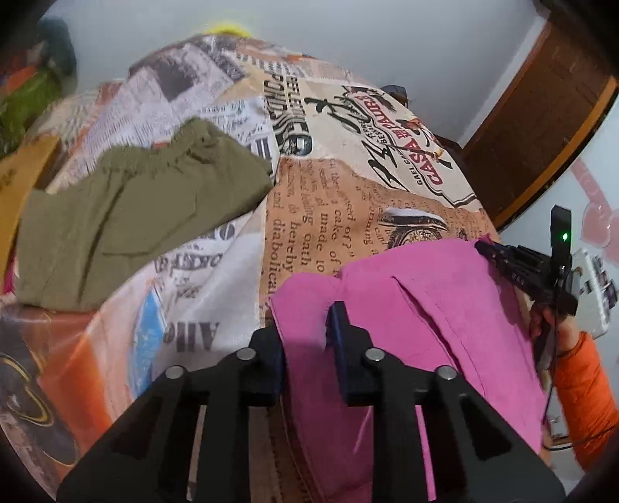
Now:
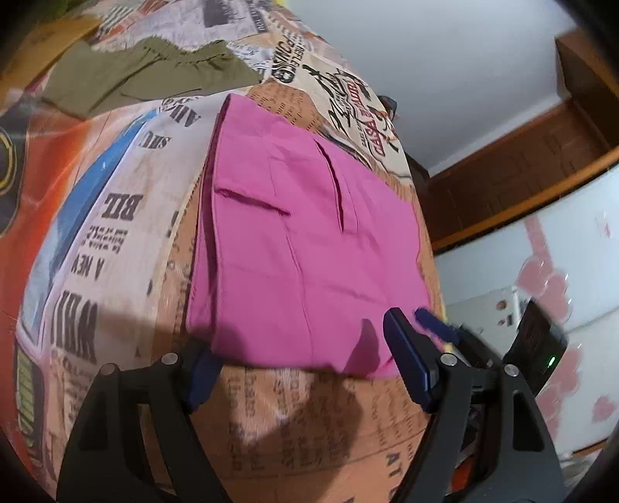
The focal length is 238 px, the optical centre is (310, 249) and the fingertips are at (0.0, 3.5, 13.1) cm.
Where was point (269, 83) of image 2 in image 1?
[286, 174]
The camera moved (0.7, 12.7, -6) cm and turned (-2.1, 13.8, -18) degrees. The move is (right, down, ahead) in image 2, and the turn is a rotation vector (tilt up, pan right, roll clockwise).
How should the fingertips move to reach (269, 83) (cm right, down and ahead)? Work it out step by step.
In image 1: (286, 174)
Lens distortion: too large to triangulate
Depth by eye ≈ 23.9 cm
Right of the camera ≈ -5.2 cm
Down from the camera ≈ -20.5 cm
From the fingertips = (right, down, depth) - fingertips = (-5.2, -20.5, 23.9) - (0.0, 3.5, 13.1) = (-5.2, -24.0, 10.8) cm
Would closing now pinch that exact spot? no
